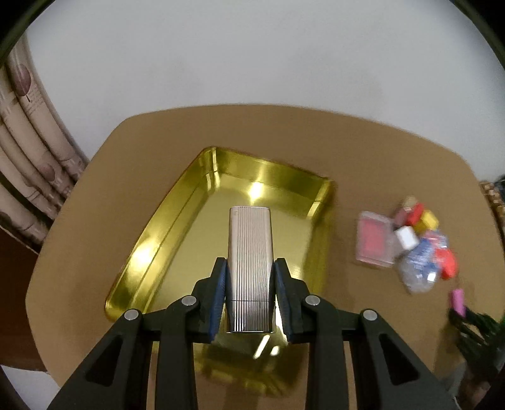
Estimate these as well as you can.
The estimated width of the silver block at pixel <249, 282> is 1.0 in.
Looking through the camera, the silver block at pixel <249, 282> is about 4.1 in away.
